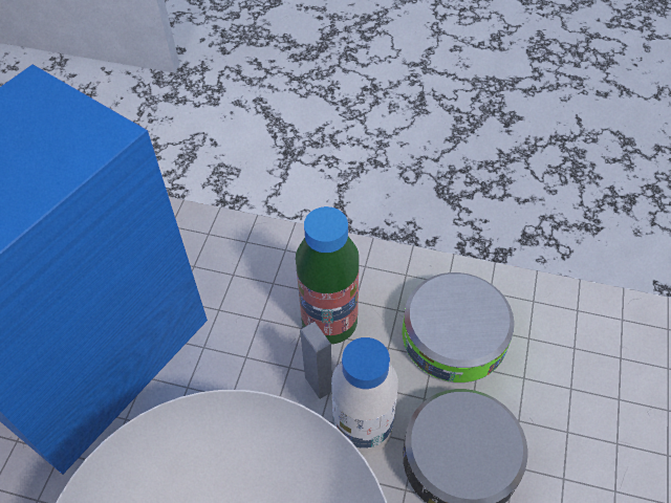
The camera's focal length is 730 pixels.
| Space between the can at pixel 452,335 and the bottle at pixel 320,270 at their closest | 0.037 m |
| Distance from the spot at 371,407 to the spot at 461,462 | 0.081 m |
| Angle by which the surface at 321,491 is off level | 58 degrees |
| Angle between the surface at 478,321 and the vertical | 90 degrees |
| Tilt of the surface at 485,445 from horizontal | 0 degrees |
